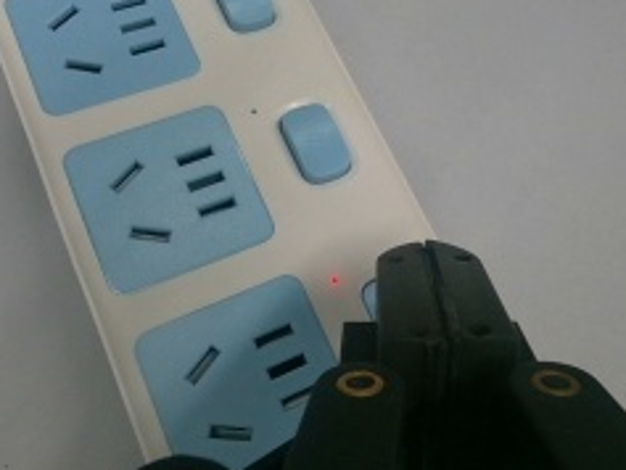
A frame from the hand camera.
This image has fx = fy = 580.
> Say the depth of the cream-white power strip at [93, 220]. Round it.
12 centimetres
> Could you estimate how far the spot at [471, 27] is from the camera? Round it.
18 centimetres
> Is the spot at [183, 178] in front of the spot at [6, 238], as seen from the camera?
yes
